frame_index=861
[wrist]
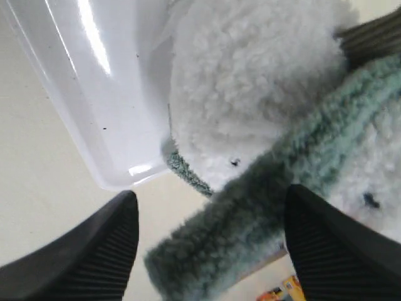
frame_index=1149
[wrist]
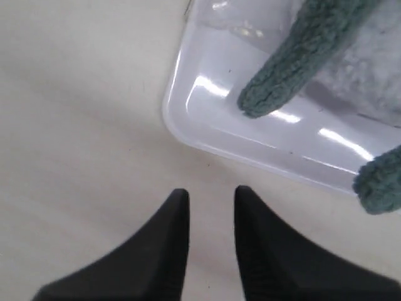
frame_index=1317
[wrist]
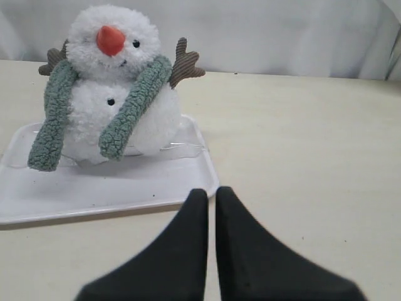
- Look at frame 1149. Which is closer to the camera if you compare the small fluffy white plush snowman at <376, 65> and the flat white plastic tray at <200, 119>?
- The small fluffy white plush snowman.
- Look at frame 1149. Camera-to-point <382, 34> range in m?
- 0.154 m.
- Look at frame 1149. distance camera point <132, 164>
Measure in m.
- 0.257 m.
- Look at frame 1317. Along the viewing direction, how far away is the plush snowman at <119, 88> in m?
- 0.361 m.
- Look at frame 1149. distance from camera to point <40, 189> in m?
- 0.254 m.
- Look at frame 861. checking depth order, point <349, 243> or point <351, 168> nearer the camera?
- Point <349, 243>.
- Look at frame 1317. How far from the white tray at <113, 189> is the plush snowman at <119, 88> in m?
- 0.122 m.
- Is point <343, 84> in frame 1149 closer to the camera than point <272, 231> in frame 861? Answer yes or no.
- No.
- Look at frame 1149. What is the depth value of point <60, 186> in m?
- 0.255 m.
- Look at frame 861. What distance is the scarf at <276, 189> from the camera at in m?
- 0.124 m.
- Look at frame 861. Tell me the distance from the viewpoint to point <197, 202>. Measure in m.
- 0.423 m.
